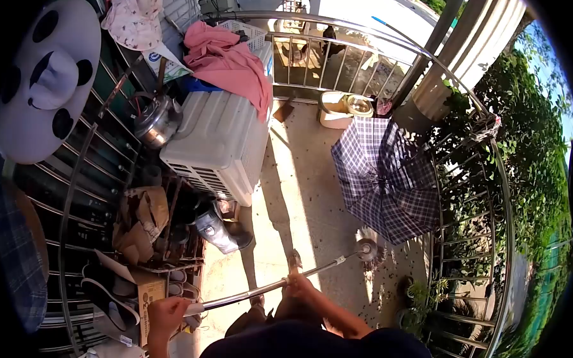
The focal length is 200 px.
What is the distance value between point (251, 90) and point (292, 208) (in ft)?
2.569

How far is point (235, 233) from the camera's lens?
1.116 meters

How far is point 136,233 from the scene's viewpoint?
571mm

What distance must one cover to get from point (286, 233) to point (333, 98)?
109.6cm

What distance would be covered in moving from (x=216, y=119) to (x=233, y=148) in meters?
0.162

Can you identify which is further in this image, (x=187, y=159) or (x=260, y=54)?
(x=260, y=54)

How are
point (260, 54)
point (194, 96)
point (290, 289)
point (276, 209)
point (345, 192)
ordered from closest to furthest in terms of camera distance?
point (290, 289) < point (194, 96) < point (260, 54) < point (345, 192) < point (276, 209)

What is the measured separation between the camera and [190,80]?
790 mm

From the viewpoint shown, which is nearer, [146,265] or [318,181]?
[146,265]

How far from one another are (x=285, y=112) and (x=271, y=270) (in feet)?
3.931

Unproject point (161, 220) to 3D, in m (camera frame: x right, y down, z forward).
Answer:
(-0.510, 0.167, 0.668)

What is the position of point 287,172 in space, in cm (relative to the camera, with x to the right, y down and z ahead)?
(0.8, -4.5, 136.9)

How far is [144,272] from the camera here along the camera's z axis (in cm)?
54.9

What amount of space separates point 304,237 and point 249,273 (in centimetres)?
41.5

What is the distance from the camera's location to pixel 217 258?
1109 mm

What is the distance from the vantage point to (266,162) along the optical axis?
1.380m

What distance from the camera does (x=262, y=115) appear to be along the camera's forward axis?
937 millimetres

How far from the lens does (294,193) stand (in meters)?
1.329

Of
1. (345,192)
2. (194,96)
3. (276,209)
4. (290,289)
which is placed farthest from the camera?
(276,209)

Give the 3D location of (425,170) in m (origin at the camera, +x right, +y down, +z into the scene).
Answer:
(1.146, -0.079, 1.312)

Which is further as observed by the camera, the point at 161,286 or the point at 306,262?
the point at 306,262

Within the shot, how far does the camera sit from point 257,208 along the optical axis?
1.261 metres

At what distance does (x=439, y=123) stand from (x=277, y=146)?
1326mm
